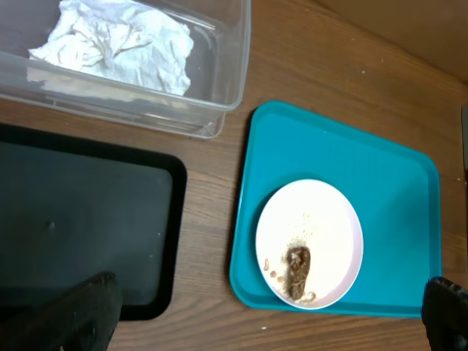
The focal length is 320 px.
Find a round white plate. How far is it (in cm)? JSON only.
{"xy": [309, 214], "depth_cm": 48.3}
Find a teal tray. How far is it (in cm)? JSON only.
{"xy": [303, 146], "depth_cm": 51.2}
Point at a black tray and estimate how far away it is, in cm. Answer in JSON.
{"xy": [71, 200], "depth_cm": 35.6}
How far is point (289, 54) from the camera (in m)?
0.538
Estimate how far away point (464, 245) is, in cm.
65.2
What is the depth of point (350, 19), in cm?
61.8
